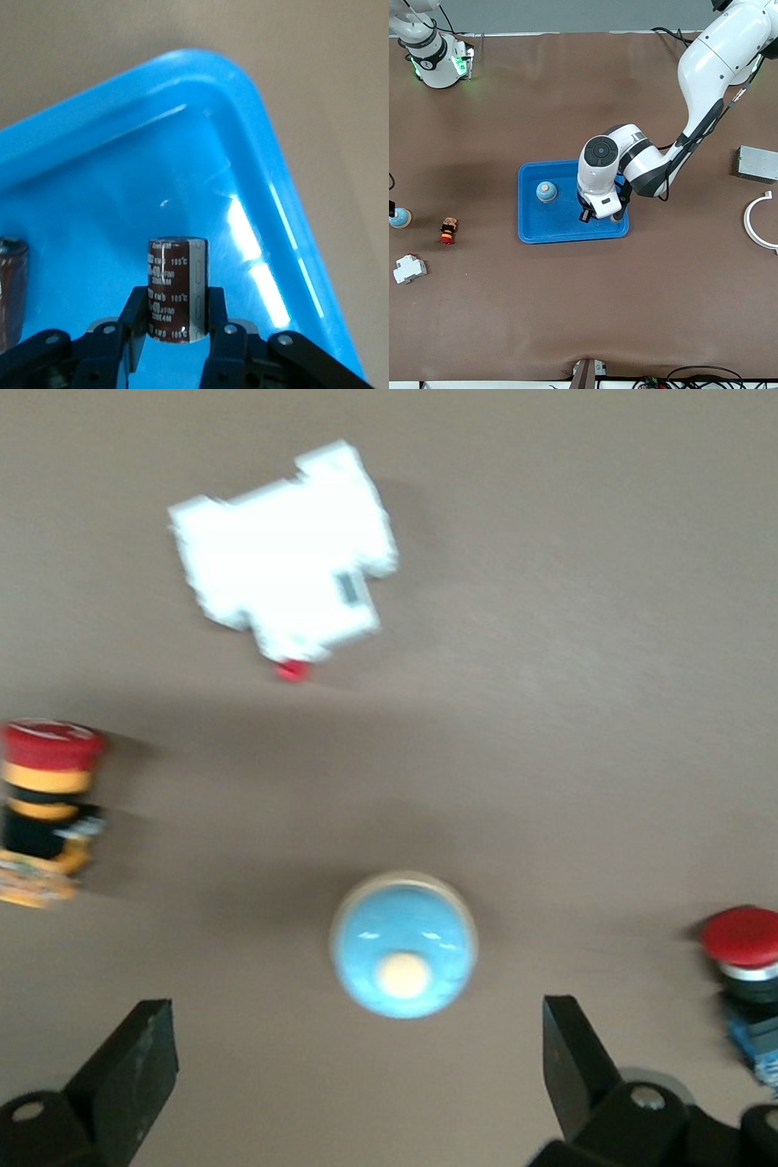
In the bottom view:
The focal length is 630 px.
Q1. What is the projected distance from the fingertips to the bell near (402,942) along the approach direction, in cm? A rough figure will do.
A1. 10 centimetres

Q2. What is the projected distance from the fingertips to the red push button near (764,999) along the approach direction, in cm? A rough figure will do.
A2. 10 centimetres

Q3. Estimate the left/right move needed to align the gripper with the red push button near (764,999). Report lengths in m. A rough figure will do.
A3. right by 0.17 metres

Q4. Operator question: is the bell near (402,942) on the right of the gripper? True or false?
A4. true

